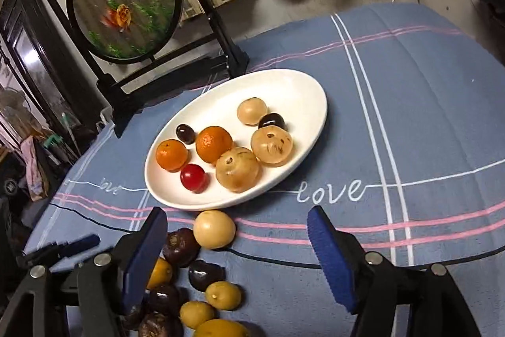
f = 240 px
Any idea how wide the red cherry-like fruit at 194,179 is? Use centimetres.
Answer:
3.3 centimetres
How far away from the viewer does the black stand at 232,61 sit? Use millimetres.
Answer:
446 millimetres
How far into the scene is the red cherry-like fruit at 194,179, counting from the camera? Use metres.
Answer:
0.267 metres
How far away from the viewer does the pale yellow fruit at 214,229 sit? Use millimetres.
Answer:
207 millimetres
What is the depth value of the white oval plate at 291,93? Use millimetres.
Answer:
325 millimetres
